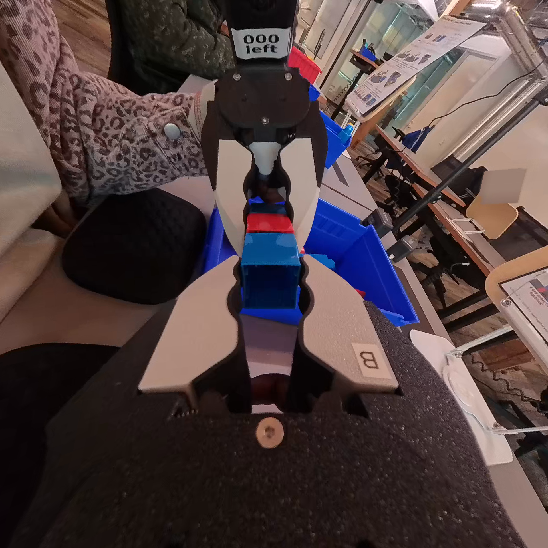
- Range to the point at (509, 499)?
a) 223 millimeters
b) 352 millimeters
- b
- Pick the nearer of the blue block @ (268, 252) and the red block @ (269, 223).
a) the blue block
b) the red block
- a
- what depth is the point at (107, 269) at
a) 239 millimeters
b) 340 millimeters
- a
